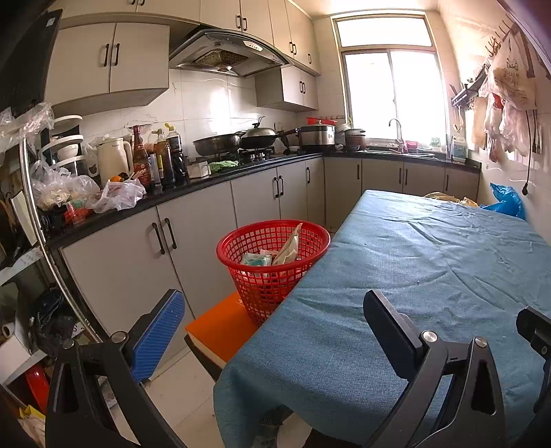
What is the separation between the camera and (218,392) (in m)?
0.16

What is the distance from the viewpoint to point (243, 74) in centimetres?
142.6

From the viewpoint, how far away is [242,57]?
1060 millimetres

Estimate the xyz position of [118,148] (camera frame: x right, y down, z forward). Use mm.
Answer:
(-676, -353, 684)

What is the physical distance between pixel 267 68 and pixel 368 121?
4.152ft

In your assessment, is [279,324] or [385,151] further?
[385,151]

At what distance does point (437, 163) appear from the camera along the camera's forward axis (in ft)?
4.04

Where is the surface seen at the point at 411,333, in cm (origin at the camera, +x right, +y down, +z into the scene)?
(5.4, 4.1, 6.3)

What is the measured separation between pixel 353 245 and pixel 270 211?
3.120 feet

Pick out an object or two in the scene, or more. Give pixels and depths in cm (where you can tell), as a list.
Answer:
- table (430, 262): 27.2 cm
- counter (177, 189): 73.7 cm
- orange stool (220, 327): 41.0 cm
- red basket (273, 262)

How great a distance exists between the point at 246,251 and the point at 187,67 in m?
1.40

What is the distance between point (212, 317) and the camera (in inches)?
17.17

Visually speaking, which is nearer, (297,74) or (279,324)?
(279,324)

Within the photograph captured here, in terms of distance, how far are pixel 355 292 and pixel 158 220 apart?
70.0 cm

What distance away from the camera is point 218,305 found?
473mm

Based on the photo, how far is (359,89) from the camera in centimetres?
184.4

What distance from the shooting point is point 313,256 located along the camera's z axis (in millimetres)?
313
